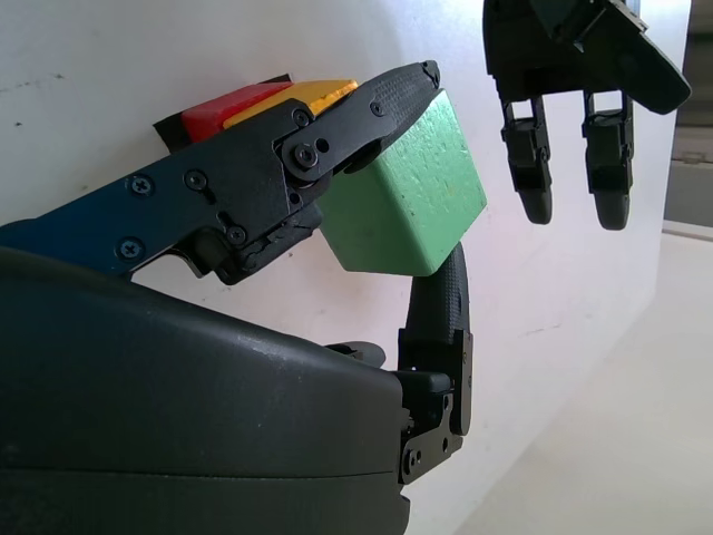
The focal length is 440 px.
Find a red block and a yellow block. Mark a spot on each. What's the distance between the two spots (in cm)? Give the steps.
Red block: pixel (204, 119), depth ≈ 21.2 cm
Yellow block: pixel (320, 94), depth ≈ 18.0 cm
Offset across the image ≈ 6.0 cm
Depth offset = 21.2 − 18.0 = 3.2 cm
Straight-line distance = √(offset across the image² + depth offset²) = √(6.0² + 3.2²) = 6.8 cm
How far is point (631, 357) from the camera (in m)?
0.797
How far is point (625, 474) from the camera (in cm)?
68.4
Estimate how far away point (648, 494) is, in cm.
66.7
